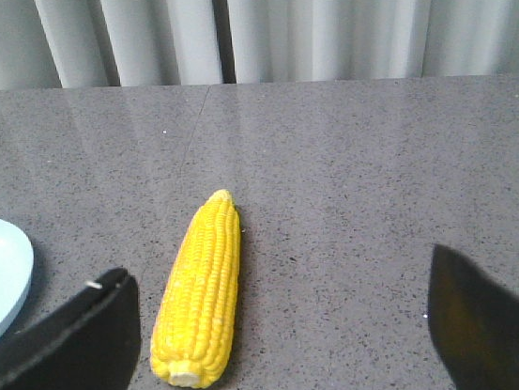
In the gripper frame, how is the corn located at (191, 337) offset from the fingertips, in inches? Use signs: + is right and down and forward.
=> (-2, 5, 5)
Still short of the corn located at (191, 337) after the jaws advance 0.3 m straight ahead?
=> no
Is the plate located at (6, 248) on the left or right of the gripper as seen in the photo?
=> left
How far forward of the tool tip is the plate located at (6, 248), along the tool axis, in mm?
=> 249
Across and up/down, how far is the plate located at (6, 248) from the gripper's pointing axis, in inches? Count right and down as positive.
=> (-9, 5)
